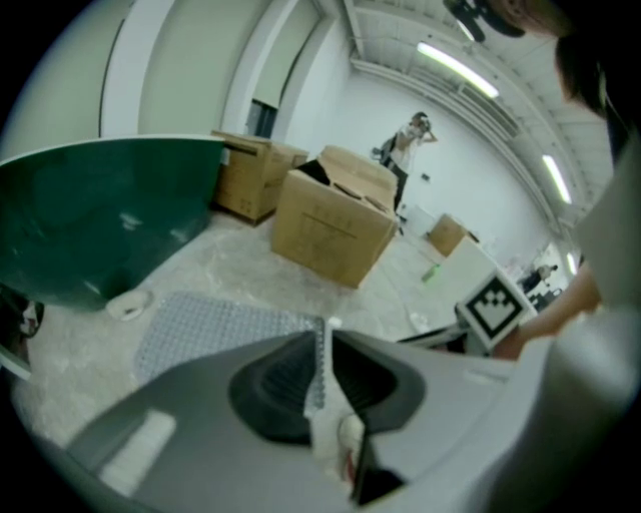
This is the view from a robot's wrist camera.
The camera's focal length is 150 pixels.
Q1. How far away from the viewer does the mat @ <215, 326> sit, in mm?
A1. Approx. 444 millimetres

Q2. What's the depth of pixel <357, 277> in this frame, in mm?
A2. Approx. 800 millimetres

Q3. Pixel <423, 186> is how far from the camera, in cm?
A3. Approx. 258.3 centimetres

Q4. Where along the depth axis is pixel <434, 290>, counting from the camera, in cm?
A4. Approx. 111.6 centimetres

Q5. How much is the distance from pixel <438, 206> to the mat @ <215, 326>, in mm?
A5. Approx. 3862 millimetres

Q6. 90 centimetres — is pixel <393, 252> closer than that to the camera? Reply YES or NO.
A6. NO

